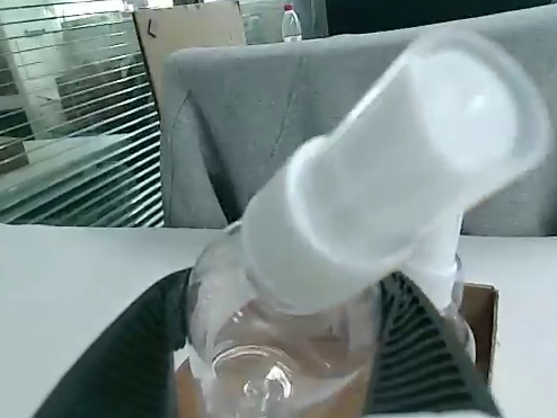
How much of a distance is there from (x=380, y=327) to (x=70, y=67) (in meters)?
1.125

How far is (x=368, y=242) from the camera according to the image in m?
0.095

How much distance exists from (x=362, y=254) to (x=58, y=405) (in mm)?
58

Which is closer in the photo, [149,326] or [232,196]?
[149,326]

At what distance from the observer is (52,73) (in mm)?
1043

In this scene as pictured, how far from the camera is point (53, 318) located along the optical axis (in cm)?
46.8

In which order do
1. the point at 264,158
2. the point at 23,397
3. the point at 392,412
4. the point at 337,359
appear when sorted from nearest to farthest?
the point at 392,412 → the point at 337,359 → the point at 23,397 → the point at 264,158

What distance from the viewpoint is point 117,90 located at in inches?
46.85

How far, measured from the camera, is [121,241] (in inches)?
24.01

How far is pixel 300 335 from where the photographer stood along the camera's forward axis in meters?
0.118

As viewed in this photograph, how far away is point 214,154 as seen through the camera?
0.594 metres

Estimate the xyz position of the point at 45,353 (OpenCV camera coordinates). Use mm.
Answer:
(-190, 117, 417)

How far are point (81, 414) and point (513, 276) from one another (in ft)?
1.295

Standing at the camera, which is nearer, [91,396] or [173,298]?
[91,396]

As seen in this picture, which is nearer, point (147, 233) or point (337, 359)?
point (337, 359)

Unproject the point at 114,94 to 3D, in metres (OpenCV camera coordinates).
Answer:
(-0.380, -0.267, 1.177)

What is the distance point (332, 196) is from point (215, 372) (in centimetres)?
5.2

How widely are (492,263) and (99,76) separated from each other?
0.981m

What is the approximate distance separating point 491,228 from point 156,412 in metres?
0.452

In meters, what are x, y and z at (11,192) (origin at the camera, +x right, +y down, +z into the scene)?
(-0.470, -0.030, 0.897)

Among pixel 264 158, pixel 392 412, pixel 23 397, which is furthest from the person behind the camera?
pixel 264 158

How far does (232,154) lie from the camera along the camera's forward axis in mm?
572

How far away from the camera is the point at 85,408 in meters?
0.084
